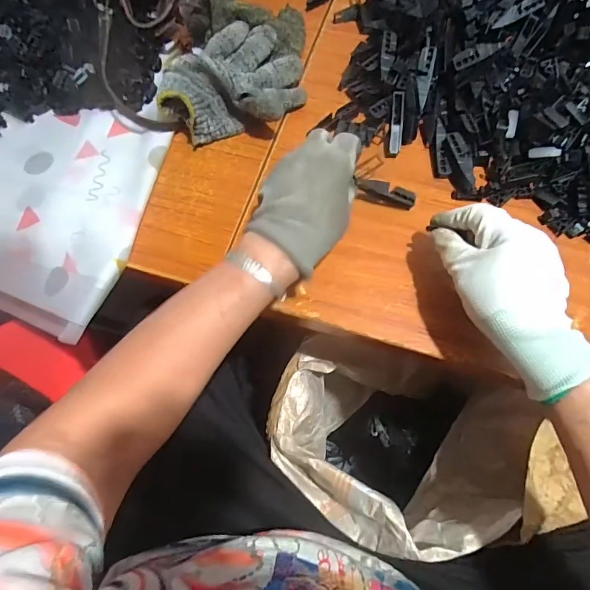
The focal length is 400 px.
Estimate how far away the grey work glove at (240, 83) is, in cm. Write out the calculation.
Edge pixels: (156, 105), (279, 27)
Actual size ≈ 16.2 cm
Size in the image = √((279 - 156)² + (105 - 27)²) = 146 px
Depth = focal length · actual size / size in the image = 400 · 16.2 / 146 = 44.4 cm
